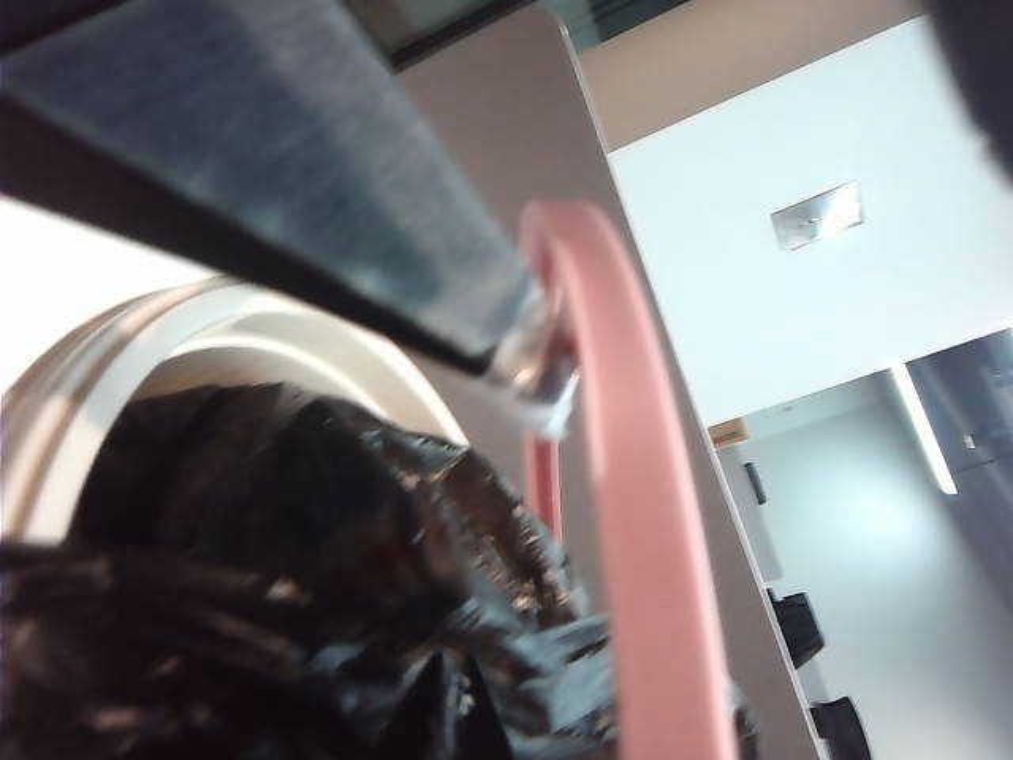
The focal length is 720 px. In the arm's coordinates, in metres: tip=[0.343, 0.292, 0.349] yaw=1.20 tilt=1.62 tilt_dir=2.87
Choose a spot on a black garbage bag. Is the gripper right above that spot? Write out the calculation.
Black garbage bag: pixel (258, 526)
Going straight down, the gripper lands at: (296, 715)
Offset right in the picture ≈ -0.006 m
Offset up in the picture ≈ 0.047 m
Picture right, in the arm's axes = (cos(yaw), sin(yaw)) = (cos(1.20), sin(1.20)) = (0.362, 0.932)
Picture up, in the arm's axes = (-sin(yaw), cos(yaw)) = (-0.932, 0.362)
Move = offset right × picture right + offset up × picture up = -0.006 × (0.362, 0.932) + 0.047 × (-0.932, 0.362) = (-0.046, 0.011) m
Target = tip + move = (0.343, 0.292) + (-0.046, 0.011) = (0.297, 0.303) m
Length of the move = √((-0.046)² + 0.011²) = 0.047 m
Lined up (within 0.02 m)? 0.047 ≥ 0.02, so no
